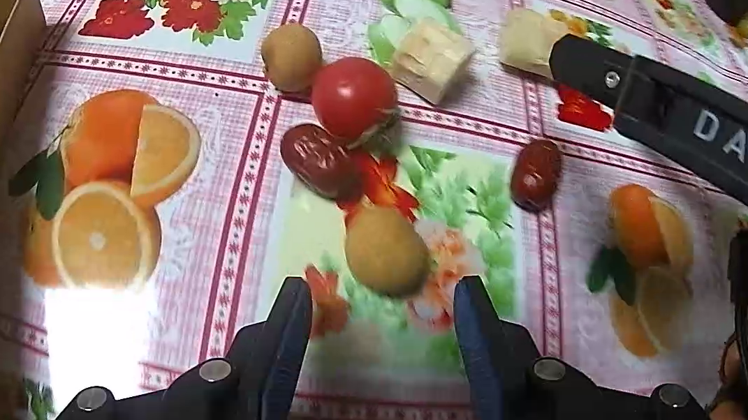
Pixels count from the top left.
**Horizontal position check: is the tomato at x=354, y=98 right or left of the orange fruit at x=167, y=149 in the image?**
right

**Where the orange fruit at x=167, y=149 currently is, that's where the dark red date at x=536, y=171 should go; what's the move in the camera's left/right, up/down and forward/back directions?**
left by 5.7 inches, up by 0.3 inches and back by 0.5 inches

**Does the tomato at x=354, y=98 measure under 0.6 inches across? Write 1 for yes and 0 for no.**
0

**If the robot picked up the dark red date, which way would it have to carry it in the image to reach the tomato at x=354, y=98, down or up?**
up

